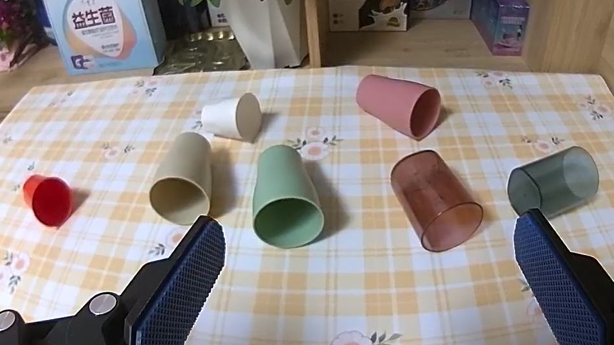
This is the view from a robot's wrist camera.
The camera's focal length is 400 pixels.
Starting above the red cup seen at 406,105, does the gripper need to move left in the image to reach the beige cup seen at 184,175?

yes

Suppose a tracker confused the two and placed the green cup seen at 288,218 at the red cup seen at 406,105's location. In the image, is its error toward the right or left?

right

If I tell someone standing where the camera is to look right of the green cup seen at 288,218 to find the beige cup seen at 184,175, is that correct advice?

no

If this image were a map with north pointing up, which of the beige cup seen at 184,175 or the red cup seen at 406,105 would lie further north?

the red cup

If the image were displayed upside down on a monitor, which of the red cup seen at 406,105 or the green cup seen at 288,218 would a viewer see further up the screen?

the green cup

